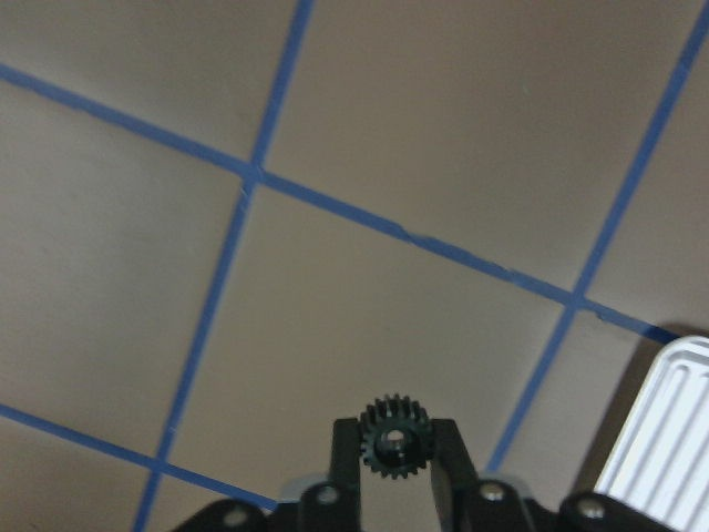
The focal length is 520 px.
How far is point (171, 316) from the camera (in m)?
0.372
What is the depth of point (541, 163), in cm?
34.0
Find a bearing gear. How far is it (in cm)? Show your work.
Location: (394, 426)
Opposite edges: (394, 395), (398, 475)
Size in pixels = sqrt((398 - 394)**2 + (475 - 395)**2) = 80 px
Actual size ~ 2.2 cm
Depth = focal length * actual size / size in pixels = 520 * 2.2 / 80 = 14.3 cm
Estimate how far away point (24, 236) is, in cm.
36.0
